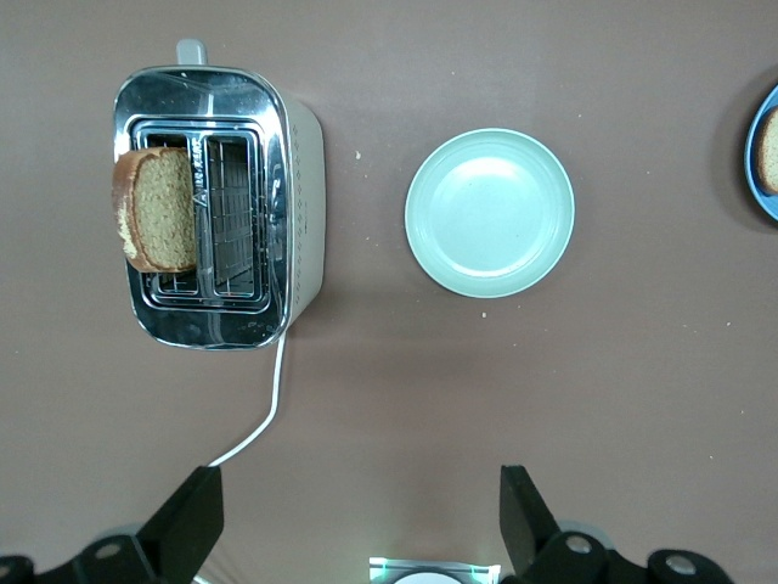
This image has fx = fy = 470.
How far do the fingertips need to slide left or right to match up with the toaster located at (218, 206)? 14.7 centimeters left to line up with the toaster located at (218, 206).
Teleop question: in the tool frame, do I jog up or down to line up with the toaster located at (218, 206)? In the end effector's frame, pointing straight at the toaster located at (218, 206) requires the gripper to move up.
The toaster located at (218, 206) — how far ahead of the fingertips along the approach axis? I'd say 26.8 centimeters.
